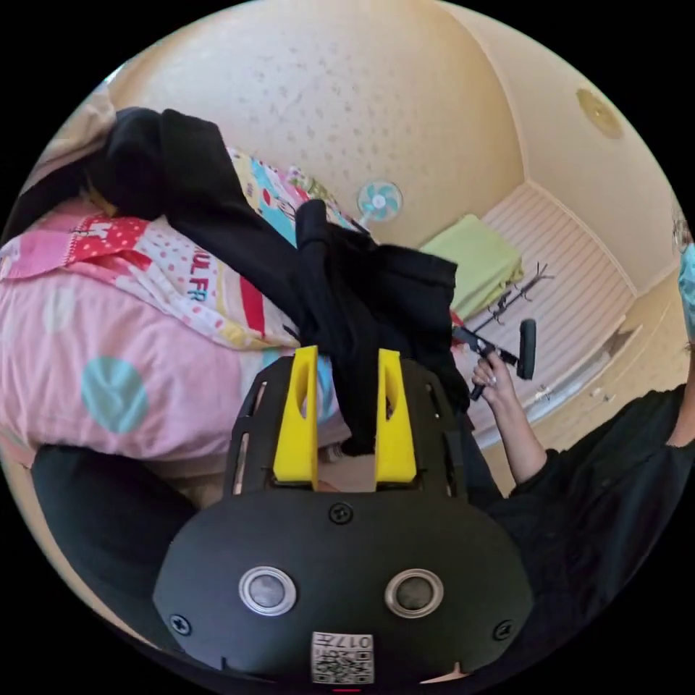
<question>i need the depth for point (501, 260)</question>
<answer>1.68m</answer>
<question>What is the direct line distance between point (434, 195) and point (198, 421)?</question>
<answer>2.38m</answer>
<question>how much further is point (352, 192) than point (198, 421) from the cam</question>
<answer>1.21m</answer>
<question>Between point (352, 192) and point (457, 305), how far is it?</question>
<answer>1.50m</answer>
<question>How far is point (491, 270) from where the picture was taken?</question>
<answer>1.74m</answer>
